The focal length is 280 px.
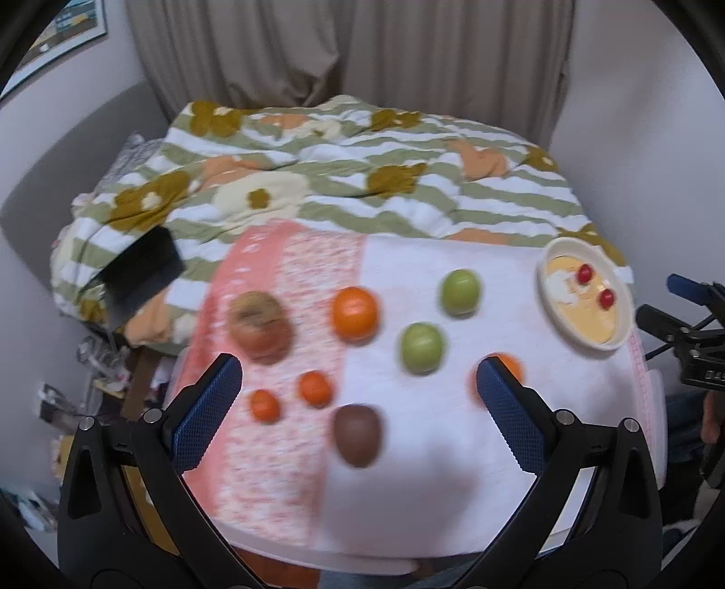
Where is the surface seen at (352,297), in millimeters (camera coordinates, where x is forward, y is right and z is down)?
(292, -9, 21)

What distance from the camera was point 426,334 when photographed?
26.8 cm

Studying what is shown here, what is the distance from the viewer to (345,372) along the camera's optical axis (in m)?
0.291

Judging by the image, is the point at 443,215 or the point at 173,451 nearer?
the point at 173,451

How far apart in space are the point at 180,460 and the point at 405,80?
1479mm

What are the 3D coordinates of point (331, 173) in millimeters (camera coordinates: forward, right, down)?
(802, -88, -315)

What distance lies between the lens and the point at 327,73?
98.1cm

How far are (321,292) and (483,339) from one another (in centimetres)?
21.0

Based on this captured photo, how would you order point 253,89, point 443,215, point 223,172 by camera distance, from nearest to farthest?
point 443,215
point 223,172
point 253,89

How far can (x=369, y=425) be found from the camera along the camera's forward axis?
0.223 metres

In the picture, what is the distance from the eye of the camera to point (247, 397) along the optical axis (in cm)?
27.0

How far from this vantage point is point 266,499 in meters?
0.204

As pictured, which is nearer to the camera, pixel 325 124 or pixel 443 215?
pixel 443 215

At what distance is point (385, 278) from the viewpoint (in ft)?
1.194

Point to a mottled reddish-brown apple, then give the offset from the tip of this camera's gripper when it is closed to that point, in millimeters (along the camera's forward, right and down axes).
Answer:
(261,327), offset (130, -98, 15)

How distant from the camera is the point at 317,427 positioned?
0.255 metres

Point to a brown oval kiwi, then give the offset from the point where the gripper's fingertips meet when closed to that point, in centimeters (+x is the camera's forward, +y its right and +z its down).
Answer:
(357, 436), offset (8.7, -0.3, 10.6)

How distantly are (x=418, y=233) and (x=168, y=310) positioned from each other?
0.634 m

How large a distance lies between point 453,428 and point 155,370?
949 millimetres
